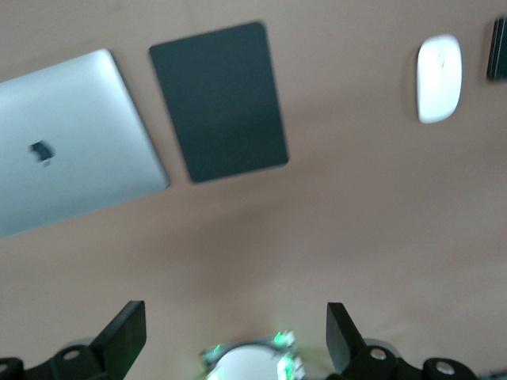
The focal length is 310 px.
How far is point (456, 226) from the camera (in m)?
0.56
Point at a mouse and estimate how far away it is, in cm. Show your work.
Position in the image: (440, 77)
Edge pixels: (439, 35), (439, 121)
Size in the image = 121 - 35 = 86 px
True size: about 12.1 cm
Depth = focal length * true size / size in the image = 310 * 12.1 / 86 = 43.6 cm
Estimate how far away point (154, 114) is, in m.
0.45
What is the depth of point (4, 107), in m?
0.42
